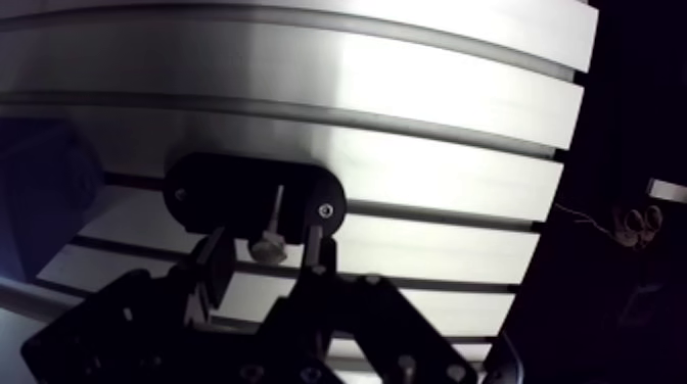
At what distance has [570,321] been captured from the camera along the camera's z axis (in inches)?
62.42

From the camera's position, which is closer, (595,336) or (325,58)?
(325,58)

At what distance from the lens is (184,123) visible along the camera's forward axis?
19.9 cm

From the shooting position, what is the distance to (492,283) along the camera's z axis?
0.249 metres

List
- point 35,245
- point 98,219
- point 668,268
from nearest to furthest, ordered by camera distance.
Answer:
point 35,245 < point 98,219 < point 668,268

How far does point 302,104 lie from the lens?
19.8cm

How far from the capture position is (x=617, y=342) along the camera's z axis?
5.535 feet

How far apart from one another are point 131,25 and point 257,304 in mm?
190

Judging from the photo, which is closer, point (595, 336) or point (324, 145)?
point (324, 145)

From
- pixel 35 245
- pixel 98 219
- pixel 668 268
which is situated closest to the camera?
pixel 35 245

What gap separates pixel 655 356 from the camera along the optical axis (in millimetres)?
1775

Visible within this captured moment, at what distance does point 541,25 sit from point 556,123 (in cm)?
5.9

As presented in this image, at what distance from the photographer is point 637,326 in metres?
1.654

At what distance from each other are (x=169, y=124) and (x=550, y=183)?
0.228m

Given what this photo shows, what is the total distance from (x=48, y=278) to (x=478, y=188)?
31.9 centimetres

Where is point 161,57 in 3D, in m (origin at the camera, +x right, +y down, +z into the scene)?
(-0.095, -0.077, 0.183)

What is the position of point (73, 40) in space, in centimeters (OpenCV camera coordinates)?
(-15.4, -9.4, 17.4)

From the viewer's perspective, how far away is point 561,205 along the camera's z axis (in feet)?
4.361

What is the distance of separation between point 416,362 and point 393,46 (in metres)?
0.152

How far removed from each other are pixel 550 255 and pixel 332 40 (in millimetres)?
1538

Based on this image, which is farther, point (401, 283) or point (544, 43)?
point (401, 283)

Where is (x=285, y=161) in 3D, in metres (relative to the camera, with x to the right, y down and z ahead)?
(-0.029, -0.022, 0.208)

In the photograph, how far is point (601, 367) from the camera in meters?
1.752
